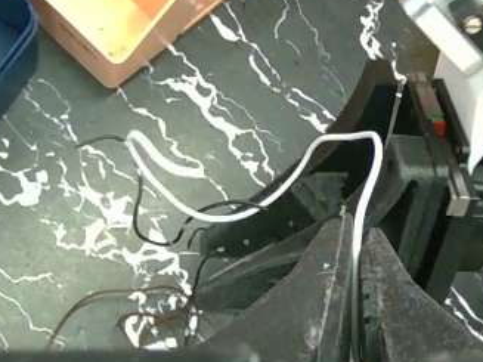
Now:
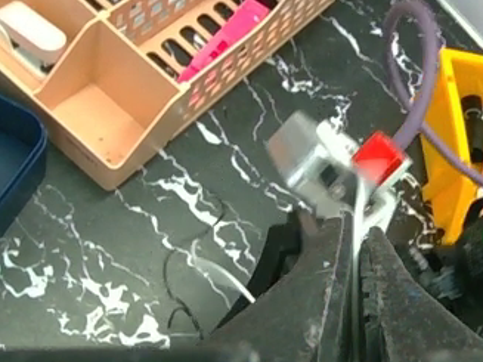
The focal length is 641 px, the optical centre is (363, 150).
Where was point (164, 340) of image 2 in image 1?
[173, 259]
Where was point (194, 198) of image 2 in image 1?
[207, 102]
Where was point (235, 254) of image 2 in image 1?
[252, 167]
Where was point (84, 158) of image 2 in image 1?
[82, 50]
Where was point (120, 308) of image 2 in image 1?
[123, 221]
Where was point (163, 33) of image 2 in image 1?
out of view
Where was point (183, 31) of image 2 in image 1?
out of view
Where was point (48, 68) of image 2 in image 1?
out of view
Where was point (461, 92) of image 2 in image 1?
out of view
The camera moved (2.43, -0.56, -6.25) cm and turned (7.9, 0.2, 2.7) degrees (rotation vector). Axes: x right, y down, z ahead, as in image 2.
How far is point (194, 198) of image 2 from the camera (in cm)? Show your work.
Same point in image 1: (207, 102)
Lens distortion: small
Corrected for the turn = (207, 102) rotated by (-7.9, -0.2, -2.7) degrees = (205, 198)
Parallax in x = 205 − 194 = 11 px
Pixels from centre = 205 − 363 = -158 px
Depth = (focal length × move right − pixels from centre × move ahead) ÷ parallax = (641 × 2.43 − (-158) × (-6.25)) ÷ 11 = (1557.63 − 987.5) ÷ 11 = 570.13 ÷ 11 = 51.8 cm
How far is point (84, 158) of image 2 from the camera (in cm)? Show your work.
Same point in image 1: (82, 50)
Lens distortion: small
Corrected for the turn = (82, 50) rotated by (-7.9, -0.2, -2.7) degrees = (80, 152)
Parallax in y = 152 − 158 = -6 px, too small to triangulate
Depth by eye ≈ 48.2 cm
